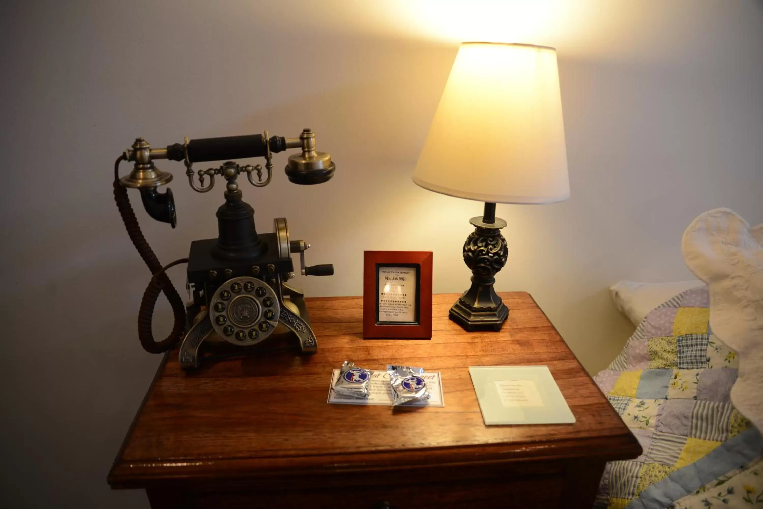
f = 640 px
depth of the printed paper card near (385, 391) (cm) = 85.6
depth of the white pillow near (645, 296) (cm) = 116.5
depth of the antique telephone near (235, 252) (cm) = 86.8
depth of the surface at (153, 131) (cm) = 100.6
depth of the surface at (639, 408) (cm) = 95.3
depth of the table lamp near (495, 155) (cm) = 84.0
